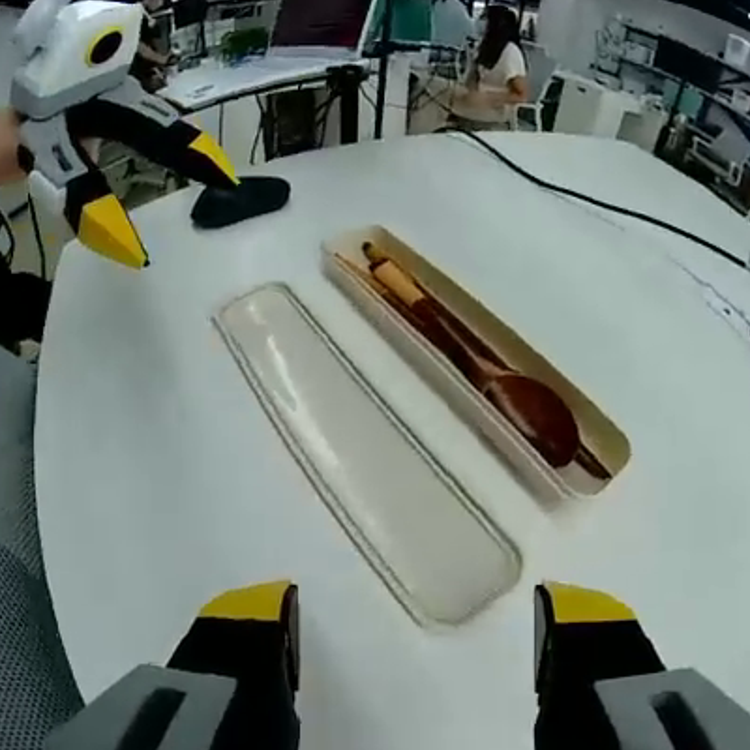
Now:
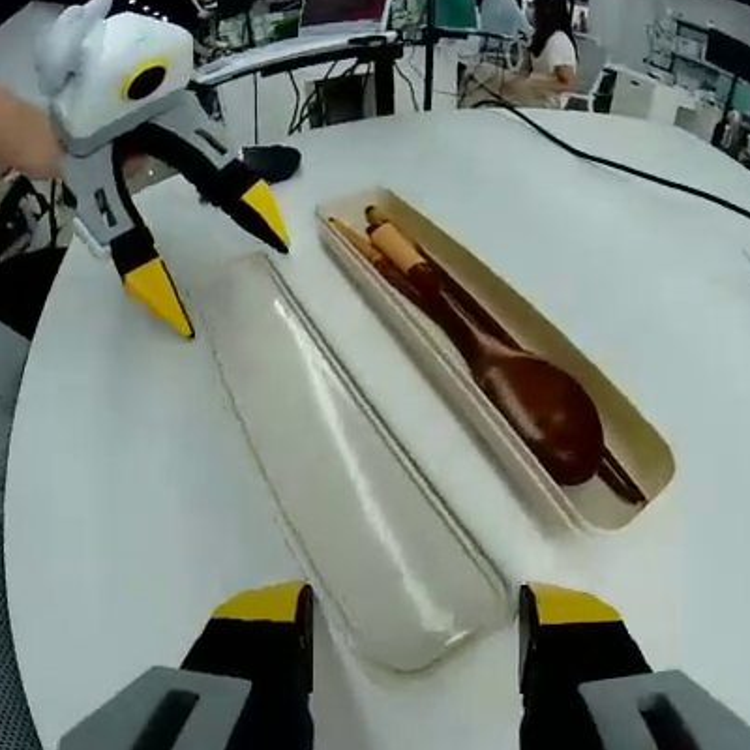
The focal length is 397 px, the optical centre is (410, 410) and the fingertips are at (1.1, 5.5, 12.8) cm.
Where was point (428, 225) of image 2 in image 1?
[422, 263]
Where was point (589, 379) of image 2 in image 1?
[563, 389]
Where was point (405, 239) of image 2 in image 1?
[406, 276]
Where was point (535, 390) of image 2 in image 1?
[524, 400]
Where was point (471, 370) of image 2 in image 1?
[472, 383]
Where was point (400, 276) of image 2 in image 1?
[405, 308]
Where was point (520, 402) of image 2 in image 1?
[514, 408]
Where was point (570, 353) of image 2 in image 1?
[549, 370]
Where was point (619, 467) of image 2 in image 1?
[589, 453]
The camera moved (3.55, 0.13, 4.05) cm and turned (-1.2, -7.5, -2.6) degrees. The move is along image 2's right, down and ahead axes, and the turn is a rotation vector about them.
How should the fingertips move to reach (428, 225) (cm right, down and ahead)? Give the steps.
Same point in image 1: (422, 263)
Lens distortion: small
Without the rotation = (422, 263) rotated by (1.2, 7.5, 2.6) degrees = (482, 253)
Disparity in x = 482 − 428 = 54 px
Pixels from centre = 482 − 410 = 72 px
Depth = (focal length × move right − pixels from centre × move ahead) ÷ disparity = (397 × 3.55 − 72 × 4.05) ÷ 54 = (1409.35 − 291.6) ÷ 54 = 1117.75 ÷ 54 = 20.7 cm
Right of the camera ≈ 1.0 cm
Down from the camera ≈ -10.4 cm
From the fingertips = (right, down, depth) − fingertips = (1.0, -10.4, 20.7) − (1.1, 5.5, 12.8) = (-0.1, -15.9, 7.9) cm
Would the fingertips close on that exact spot? no
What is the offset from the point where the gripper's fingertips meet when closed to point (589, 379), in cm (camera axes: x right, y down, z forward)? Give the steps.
Same point in image 1: (563, 389)
Lens distortion: small
Without the rotation = (563, 389) rotated by (1.2, 7.5, 2.6) degrees = (628, 388)
Disparity in x = 628 − 589 = 39 px
Pixels from centre = 628 − 410 = 218 px
Depth = (focal length × move right − pixels from centre × move ahead) ÷ disparity = (397 × 3.55 − 218 × 4.05) ÷ 39 = (1409.35 − 882.9) ÷ 39 = 526.45 ÷ 39 = 13.5 cm
Right of the camera ≈ 6.6 cm
Down from the camera ≈ -1.1 cm
From the fingertips = (right, down, depth) − fingertips = (6.6, -1.1, 13.5) − (1.1, 5.5, 12.8) = (5.5, -6.6, 0.7) cm
Would the fingertips close on that exact spot? no
